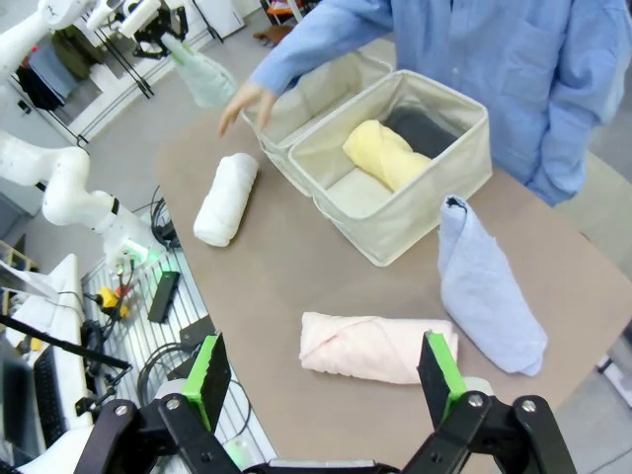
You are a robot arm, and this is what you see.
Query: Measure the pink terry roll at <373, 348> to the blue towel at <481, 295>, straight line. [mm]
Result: About 152 mm
